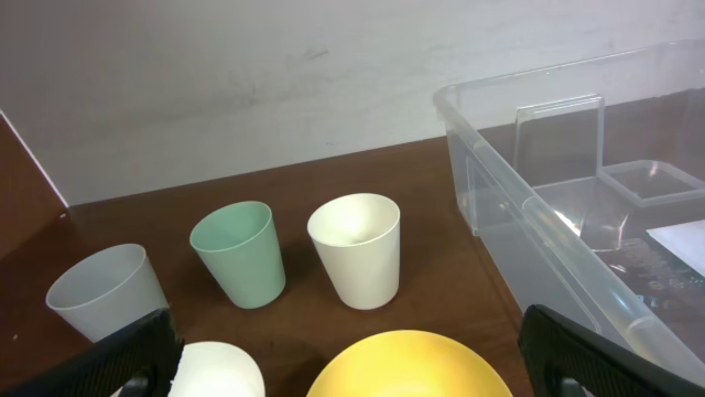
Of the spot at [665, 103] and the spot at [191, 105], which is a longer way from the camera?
the spot at [191, 105]
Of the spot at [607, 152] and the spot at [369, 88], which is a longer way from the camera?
the spot at [369, 88]
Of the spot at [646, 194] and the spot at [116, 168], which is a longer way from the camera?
the spot at [116, 168]
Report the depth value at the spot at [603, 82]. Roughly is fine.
15 inches
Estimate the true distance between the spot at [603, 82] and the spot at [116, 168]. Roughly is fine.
29 inches
